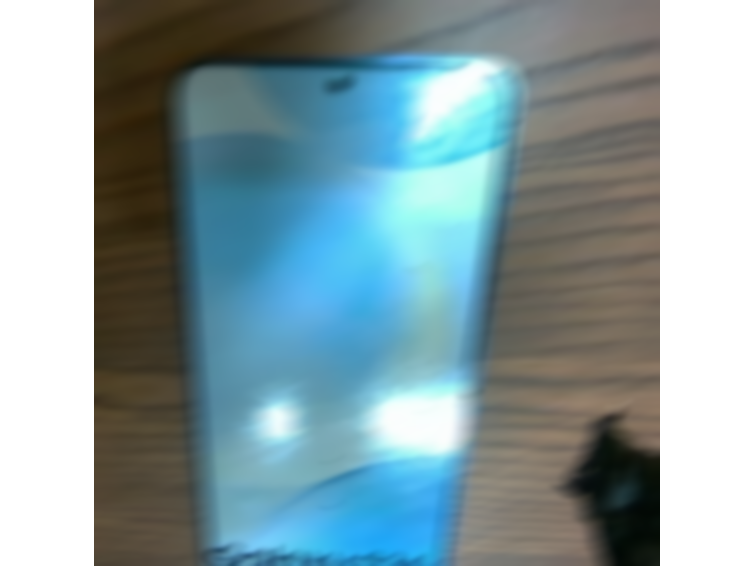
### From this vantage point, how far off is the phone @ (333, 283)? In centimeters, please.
12.3 cm

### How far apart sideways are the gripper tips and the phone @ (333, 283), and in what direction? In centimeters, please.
Right: 0.6 cm

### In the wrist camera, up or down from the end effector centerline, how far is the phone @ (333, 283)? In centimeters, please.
Up: 1.8 cm

